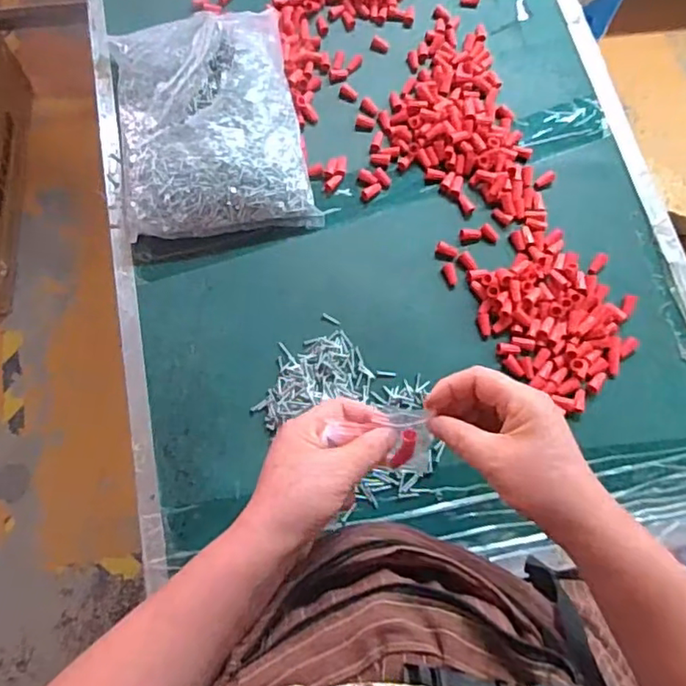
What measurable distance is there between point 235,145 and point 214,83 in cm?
7.3

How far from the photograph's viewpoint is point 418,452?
59.1 cm

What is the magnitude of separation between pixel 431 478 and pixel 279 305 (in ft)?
0.744

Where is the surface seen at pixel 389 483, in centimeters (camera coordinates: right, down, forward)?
(4.1, 13.0, 58.6)

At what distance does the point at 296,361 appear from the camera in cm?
59.5

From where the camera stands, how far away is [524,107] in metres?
0.687

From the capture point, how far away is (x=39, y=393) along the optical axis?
1.270 m

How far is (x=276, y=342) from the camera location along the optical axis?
1.964ft

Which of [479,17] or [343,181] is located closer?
[343,181]

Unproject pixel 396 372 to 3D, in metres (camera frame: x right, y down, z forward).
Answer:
(0.051, 0.026, 0.609)

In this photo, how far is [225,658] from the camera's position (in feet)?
1.223

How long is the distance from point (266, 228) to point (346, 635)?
0.407m

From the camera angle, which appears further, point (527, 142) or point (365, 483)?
point (527, 142)

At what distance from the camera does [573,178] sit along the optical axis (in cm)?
67.4

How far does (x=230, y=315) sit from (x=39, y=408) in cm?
88.3

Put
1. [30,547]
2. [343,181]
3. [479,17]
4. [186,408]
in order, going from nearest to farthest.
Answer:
[186,408] → [343,181] → [479,17] → [30,547]

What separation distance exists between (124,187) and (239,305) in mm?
185

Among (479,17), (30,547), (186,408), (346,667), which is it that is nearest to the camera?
(346,667)

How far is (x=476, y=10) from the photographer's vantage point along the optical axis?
0.712m

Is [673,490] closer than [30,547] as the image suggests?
Yes

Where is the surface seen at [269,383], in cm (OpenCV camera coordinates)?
(-7.7, 3.7, 59.0)

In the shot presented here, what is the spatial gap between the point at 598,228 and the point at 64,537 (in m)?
1.185

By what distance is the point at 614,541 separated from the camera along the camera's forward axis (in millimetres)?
374
